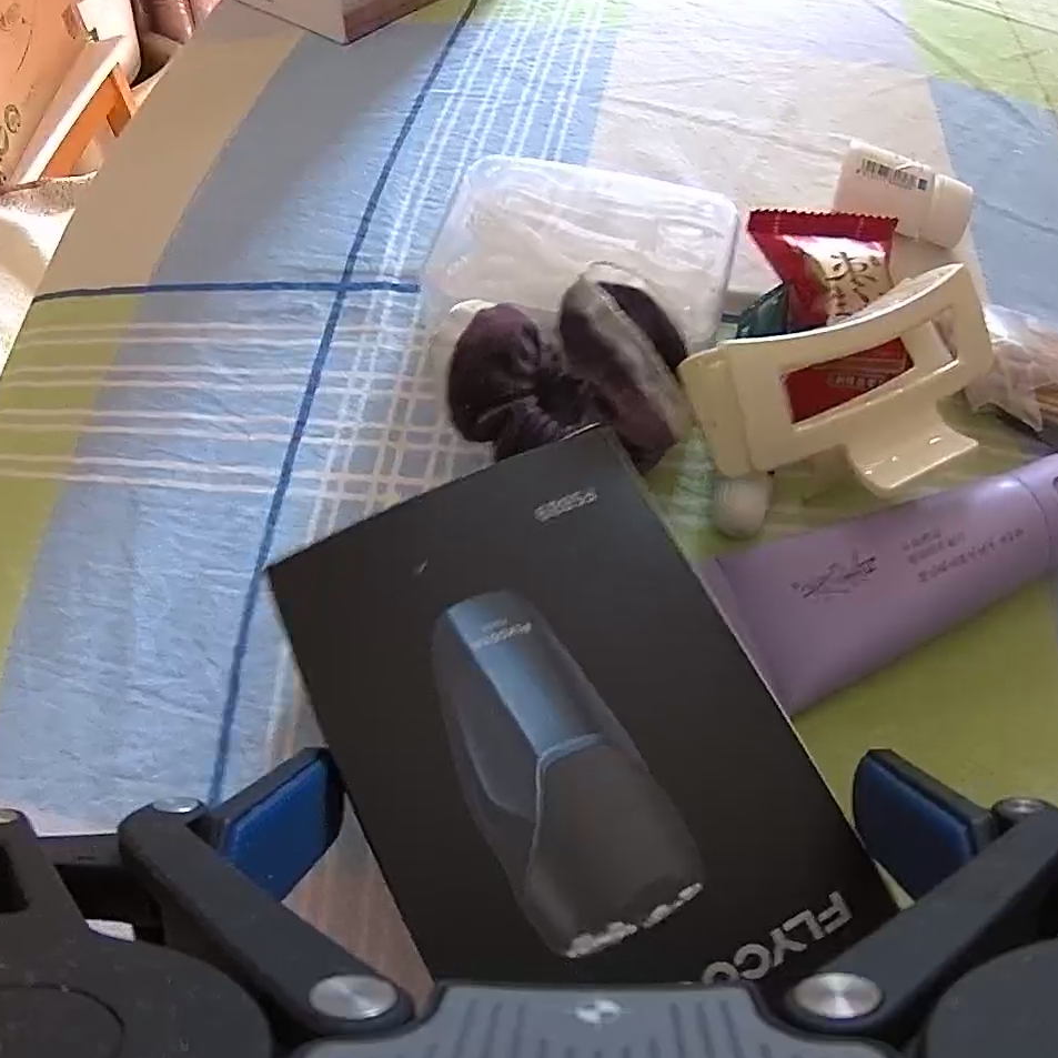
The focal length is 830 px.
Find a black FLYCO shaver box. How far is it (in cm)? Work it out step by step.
Pixel: (567, 728)
Edges: (376, 856), (747, 660)
Span in the image = sqrt((747 - 376)**2 + (856 - 660)**2) = 420 px
Actual span ~ 7.6 cm
Distance = focal length * actual span / span in the image = 830 * 7.6 / 420 = 15.0 cm
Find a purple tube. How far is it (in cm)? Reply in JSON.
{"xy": [913, 575], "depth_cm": 19.0}
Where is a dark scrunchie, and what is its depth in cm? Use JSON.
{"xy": [558, 373], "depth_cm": 19.5}
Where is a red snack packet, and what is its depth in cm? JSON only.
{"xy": [823, 269], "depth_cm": 22.0}
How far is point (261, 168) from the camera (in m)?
0.27
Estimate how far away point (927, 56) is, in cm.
32.4
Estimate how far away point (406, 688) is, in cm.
14.6
